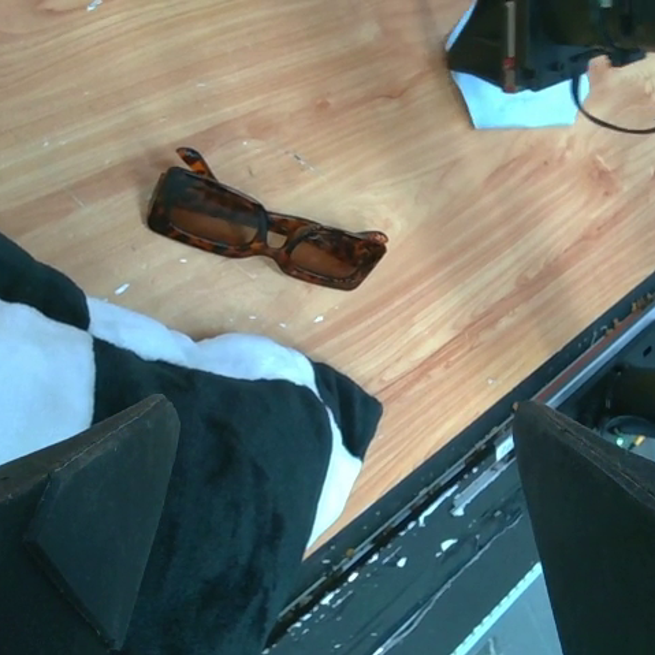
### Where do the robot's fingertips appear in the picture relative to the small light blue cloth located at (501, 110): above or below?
Below

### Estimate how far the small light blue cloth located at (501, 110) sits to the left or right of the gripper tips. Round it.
Right 12 centimeters

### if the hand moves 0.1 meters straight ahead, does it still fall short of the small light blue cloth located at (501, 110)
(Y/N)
Y

